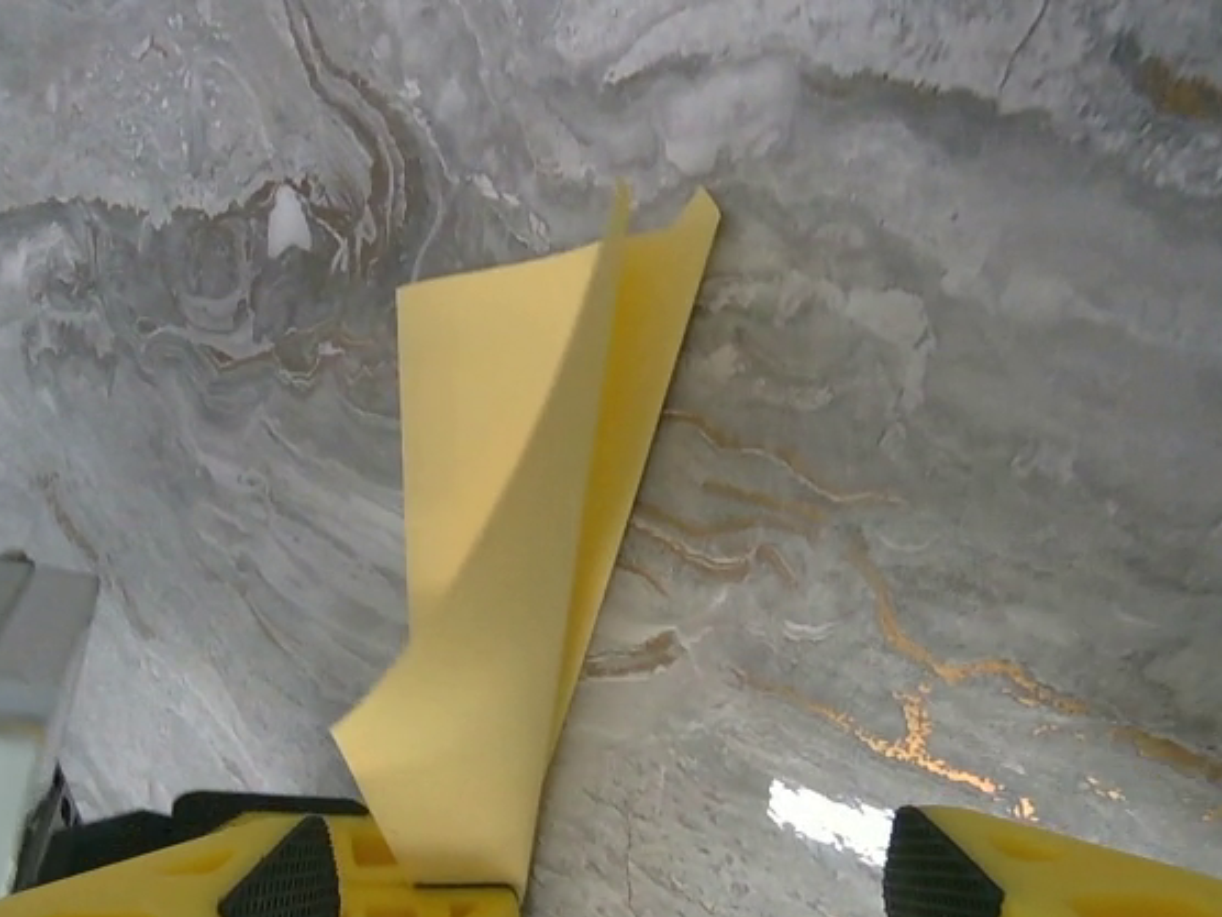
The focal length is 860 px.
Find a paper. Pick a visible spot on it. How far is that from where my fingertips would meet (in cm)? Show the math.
Where the fingertips would meet: pixel (610, 853), depth ≈ 9.3 cm
Paper: pixel (537, 363), depth ≈ 16.4 cm
Forward = object depth - fingertip depth = 16.4 - 9.3 = 7.1 cm
Right of the fingertips ≈ -1.3 cm
Down from the fingertips ≈ -6.7 cm
Distance = √(forward² + right² + down²) = √(7.1² + (-1.3)² + (-6.7)²) = 9.8 cm
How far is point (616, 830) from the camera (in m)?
0.165
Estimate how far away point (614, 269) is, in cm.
14.6
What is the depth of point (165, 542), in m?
0.290
